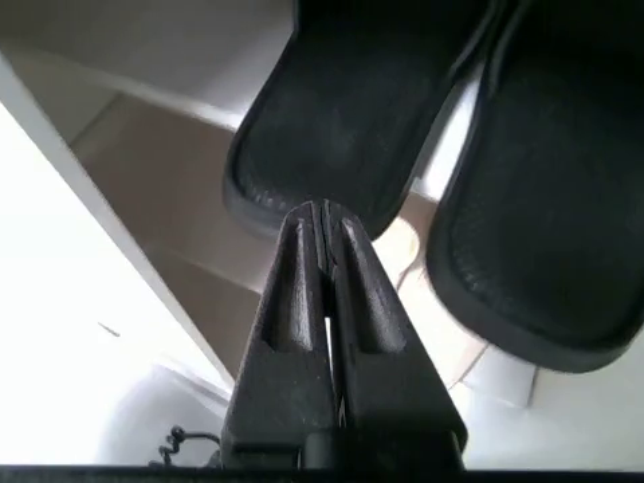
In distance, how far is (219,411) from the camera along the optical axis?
75.1 centimetres

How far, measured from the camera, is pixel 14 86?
20.2cm

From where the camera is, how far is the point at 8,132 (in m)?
0.219

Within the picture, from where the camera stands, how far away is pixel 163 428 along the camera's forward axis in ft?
2.433

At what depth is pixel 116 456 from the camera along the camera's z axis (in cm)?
73.3

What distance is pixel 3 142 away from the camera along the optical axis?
0.755 feet

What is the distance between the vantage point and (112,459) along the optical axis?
734mm

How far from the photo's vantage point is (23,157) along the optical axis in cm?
23.7

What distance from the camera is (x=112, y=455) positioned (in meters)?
0.732
